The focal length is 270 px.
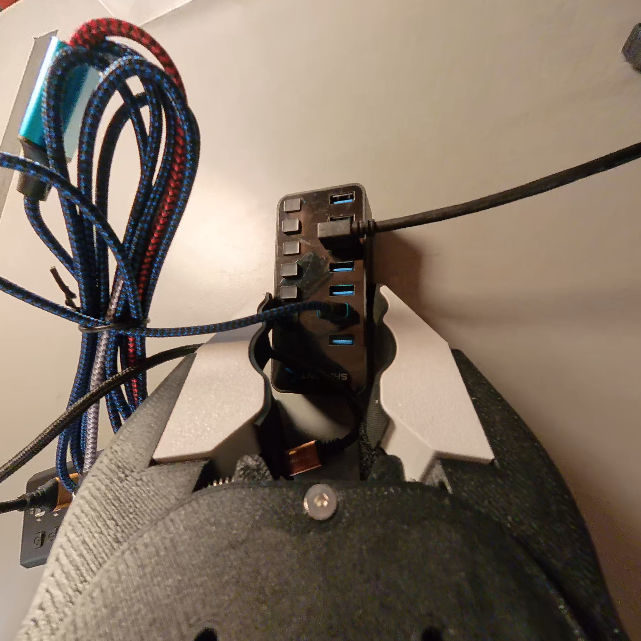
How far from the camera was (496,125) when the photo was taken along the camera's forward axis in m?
0.157

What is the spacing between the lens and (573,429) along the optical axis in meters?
0.117

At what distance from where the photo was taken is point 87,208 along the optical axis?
0.246ft

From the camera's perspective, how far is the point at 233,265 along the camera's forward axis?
0.625 ft

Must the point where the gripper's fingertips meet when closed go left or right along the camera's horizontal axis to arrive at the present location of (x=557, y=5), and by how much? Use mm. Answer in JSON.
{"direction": "right", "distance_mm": 143}

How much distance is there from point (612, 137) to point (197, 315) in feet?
0.848

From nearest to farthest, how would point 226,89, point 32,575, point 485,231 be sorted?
1. point 485,231
2. point 32,575
3. point 226,89

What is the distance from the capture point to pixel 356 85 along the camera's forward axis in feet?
0.633

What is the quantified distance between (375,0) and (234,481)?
0.321 metres

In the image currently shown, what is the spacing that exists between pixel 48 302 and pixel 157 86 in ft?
0.234

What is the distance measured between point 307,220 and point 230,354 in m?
0.084

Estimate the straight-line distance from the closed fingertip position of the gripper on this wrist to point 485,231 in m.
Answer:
0.095

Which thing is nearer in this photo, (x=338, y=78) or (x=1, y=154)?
(x=1, y=154)

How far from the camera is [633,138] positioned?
13.4cm

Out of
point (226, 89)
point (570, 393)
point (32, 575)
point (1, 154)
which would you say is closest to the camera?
point (1, 154)

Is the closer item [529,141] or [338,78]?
[529,141]

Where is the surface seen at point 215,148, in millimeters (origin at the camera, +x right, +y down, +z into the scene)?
(-87, -142, 222)

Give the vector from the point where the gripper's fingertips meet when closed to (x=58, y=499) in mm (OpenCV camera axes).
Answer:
(-152, 120, 3)

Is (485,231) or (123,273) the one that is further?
(485,231)

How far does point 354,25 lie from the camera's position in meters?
0.206

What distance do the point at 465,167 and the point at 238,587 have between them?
0.653ft

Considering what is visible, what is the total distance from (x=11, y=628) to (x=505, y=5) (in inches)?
20.21

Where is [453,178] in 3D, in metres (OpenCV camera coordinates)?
(0.078, -0.083, 0.157)

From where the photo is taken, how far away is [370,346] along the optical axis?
0.130 m

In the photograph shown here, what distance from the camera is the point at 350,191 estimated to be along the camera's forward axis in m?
0.135

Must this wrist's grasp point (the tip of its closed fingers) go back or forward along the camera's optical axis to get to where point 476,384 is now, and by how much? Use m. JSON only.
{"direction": "back", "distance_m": 0.073}

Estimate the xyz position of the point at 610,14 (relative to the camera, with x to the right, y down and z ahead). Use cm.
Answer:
(16.3, -17.2, 15.1)
